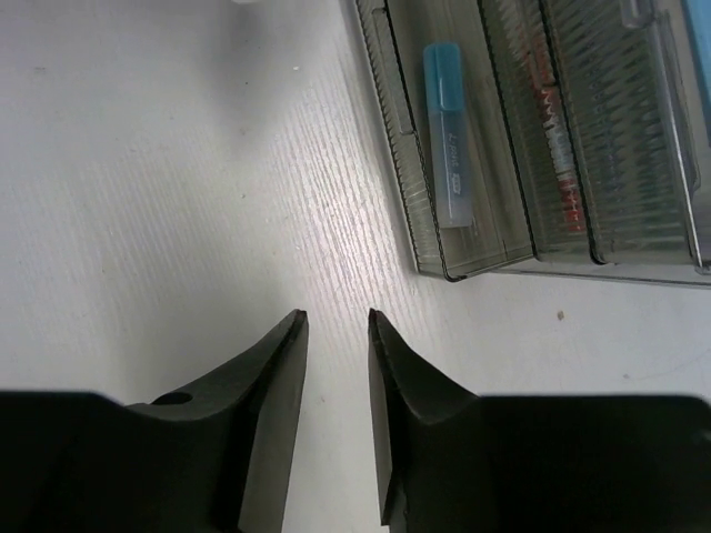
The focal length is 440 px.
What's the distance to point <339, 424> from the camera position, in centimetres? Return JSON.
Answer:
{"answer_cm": 29.1}
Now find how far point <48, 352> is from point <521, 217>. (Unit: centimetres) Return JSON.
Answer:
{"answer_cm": 29.3}
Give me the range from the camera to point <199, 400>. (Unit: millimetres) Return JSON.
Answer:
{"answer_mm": 74}
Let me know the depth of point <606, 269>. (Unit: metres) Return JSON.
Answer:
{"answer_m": 0.193}
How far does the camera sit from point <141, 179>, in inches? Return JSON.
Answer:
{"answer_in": 10.5}
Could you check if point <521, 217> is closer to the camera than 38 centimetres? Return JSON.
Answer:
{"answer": true}
